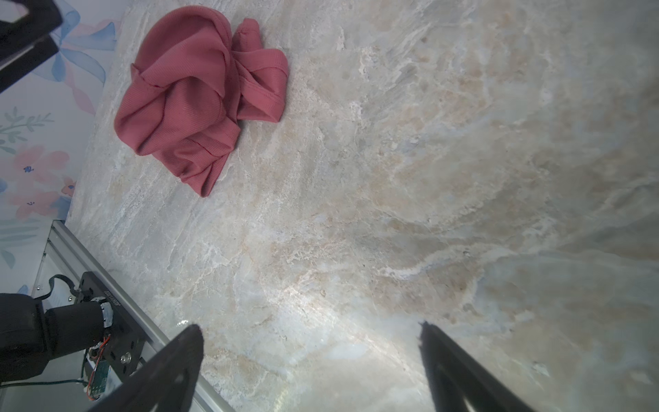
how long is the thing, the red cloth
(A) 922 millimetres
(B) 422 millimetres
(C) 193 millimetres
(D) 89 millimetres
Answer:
C
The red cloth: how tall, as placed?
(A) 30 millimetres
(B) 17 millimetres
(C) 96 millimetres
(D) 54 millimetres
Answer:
C
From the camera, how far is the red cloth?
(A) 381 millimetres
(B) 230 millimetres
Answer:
B
